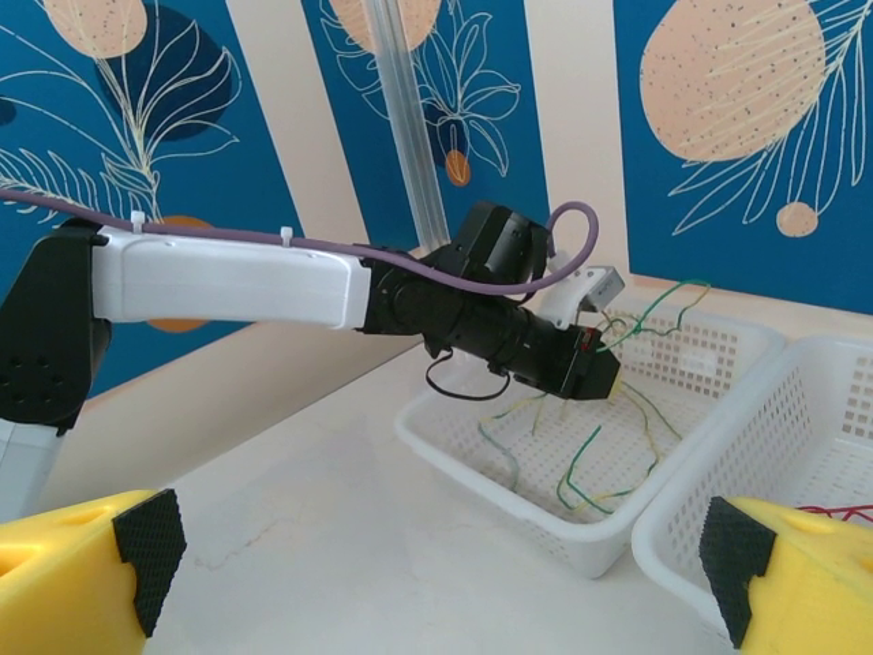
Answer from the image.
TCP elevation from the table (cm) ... 35
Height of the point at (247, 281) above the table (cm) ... 32
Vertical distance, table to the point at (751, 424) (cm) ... 9
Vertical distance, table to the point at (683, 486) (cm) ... 10
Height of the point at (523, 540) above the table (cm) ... 0
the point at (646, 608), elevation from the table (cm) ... 0
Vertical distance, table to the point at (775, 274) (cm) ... 15
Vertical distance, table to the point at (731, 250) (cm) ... 17
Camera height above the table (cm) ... 42
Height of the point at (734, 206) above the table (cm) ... 22
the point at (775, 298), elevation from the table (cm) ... 13
